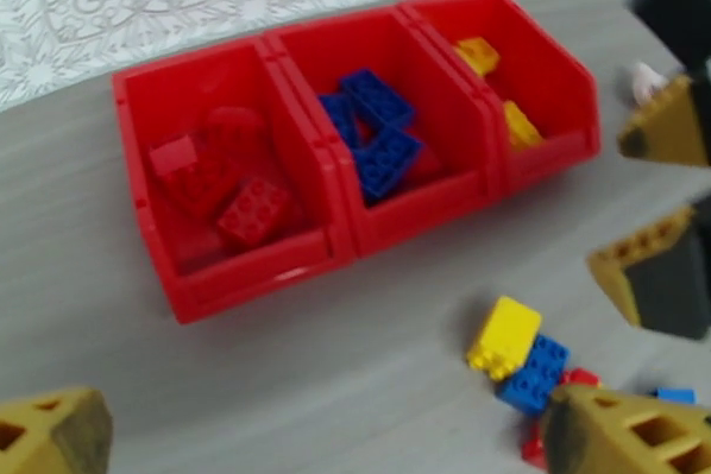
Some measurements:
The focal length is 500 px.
> To stretch a string straight from the camera to one object, which needs the longer string, the blue block at pixel column 379, row 105 or the blue brick at pixel column 524, row 391?
the blue block
> For a loop over y counting up from 0 in top-left-origin pixel coordinates, which is reached first, the yellow brick at pixel column 498, row 351 or the blue block at pixel column 379, row 105?
the blue block
> If I nudge the red studded plastic brick at pixel column 251, row 220 away from the blue brick at pixel column 524, row 391, which way does it travel in the photo, right or left?
left
> Dragging a cursor across the photo from the left edge to the right edge, which would it pass first, the blue brick at pixel column 524, row 391 or the red studded plastic brick at pixel column 251, row 220?
the red studded plastic brick
> Which of the yellow brick at pixel column 498, row 351 or the blue block at pixel column 379, row 105 sits with a smaller gap to the image's upper border?
the blue block
> Would a camera move just long enough to touch the blue block at pixel column 379, row 105 be too short to touch the blue brick at pixel column 524, row 391?
no
